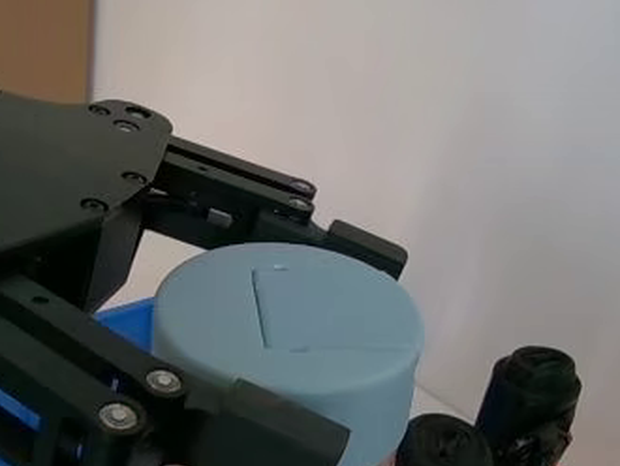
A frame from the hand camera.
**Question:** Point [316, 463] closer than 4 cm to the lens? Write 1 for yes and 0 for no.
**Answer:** 0

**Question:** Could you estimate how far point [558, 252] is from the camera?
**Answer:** 50.2 cm

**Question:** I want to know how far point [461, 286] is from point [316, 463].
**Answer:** 47.4 cm

